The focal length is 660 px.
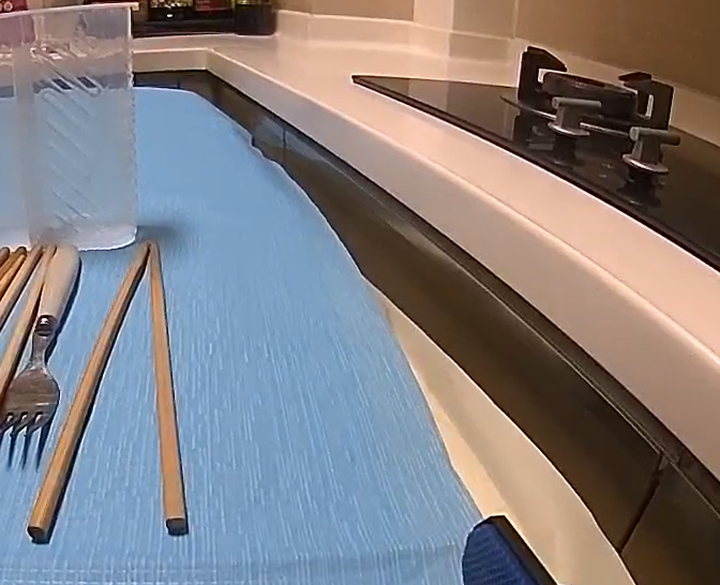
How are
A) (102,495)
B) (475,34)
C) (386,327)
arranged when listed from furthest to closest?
(475,34)
(386,327)
(102,495)

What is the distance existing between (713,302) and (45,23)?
383 millimetres

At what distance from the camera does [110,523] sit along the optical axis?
0.641 feet

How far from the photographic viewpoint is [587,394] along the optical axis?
32.1 cm

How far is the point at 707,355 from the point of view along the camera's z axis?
23.5 cm

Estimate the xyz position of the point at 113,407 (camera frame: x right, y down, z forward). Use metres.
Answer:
(-0.100, 0.047, 0.251)

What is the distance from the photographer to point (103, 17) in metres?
0.34

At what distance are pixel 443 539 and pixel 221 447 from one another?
0.09 m

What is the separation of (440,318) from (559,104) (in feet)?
0.69

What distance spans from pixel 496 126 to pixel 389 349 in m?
0.32

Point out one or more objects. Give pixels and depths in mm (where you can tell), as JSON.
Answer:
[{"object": "white counter", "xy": [526, 208], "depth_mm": 361}, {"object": "hob", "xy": [601, 111]}]

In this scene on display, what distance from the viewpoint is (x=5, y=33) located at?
0.32 metres

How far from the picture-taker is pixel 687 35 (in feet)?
2.73

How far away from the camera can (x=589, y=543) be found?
0.691 feet

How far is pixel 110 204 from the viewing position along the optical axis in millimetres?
389

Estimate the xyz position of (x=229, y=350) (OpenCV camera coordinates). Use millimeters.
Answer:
(-60, 27, 299)

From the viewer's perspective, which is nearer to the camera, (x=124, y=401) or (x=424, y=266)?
(x=124, y=401)

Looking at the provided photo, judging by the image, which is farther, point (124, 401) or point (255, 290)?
point (255, 290)
